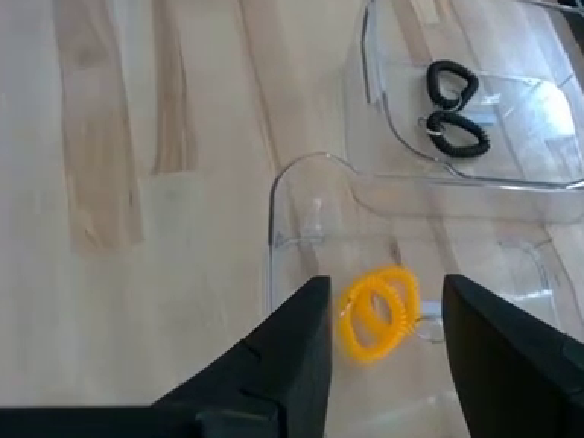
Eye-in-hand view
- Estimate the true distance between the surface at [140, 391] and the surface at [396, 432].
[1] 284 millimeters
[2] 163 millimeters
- 2
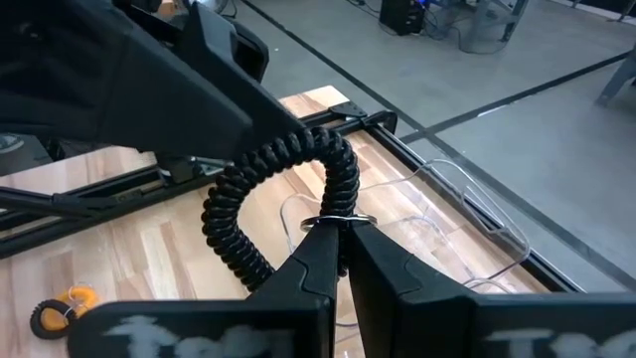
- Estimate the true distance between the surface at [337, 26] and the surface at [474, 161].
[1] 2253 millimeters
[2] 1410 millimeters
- 1
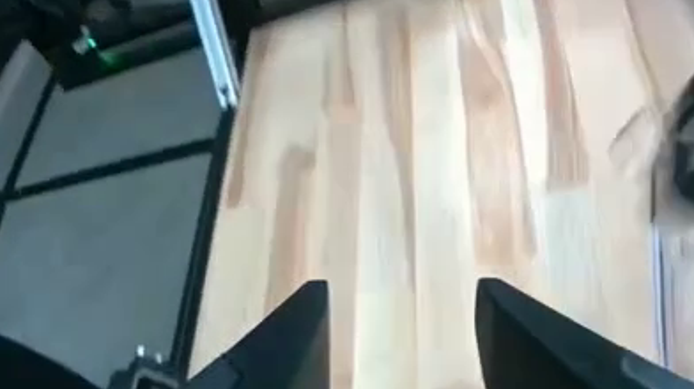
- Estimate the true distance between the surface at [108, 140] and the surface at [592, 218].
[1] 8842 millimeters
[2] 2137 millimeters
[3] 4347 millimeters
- 2
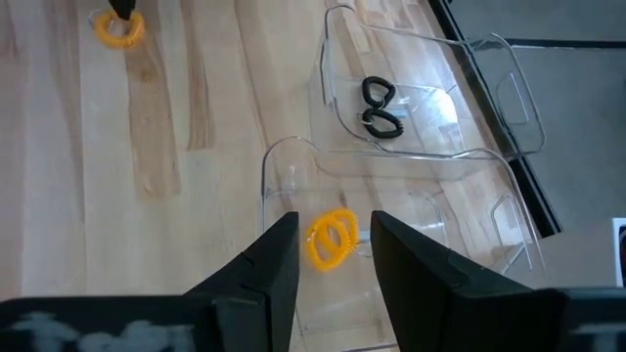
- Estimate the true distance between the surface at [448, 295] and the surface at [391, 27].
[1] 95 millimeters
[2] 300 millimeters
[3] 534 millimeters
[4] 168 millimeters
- 3
